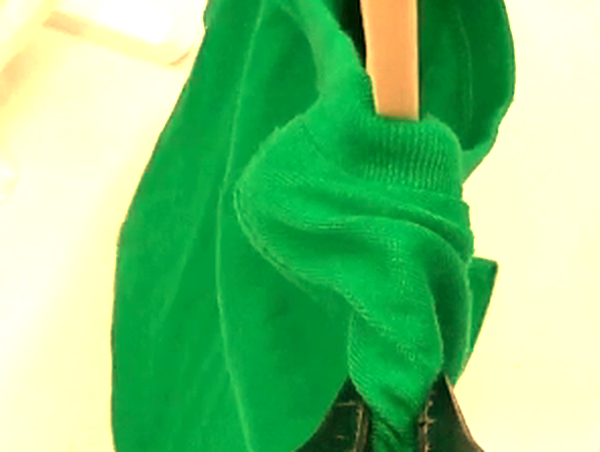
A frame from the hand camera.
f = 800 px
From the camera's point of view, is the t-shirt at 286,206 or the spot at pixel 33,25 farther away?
The spot at pixel 33,25, I'd say.

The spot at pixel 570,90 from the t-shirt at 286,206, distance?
About 56.5 cm apart.

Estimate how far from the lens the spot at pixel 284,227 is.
About 13.7 cm from the camera.

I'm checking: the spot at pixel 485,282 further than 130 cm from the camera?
No

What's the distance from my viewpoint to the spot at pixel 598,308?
Roughly 54.0 cm.

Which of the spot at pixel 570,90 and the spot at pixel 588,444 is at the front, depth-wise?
The spot at pixel 588,444.

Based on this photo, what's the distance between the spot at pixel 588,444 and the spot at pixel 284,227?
Around 42.4 cm.

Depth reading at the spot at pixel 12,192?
Approximately 56.8 cm.

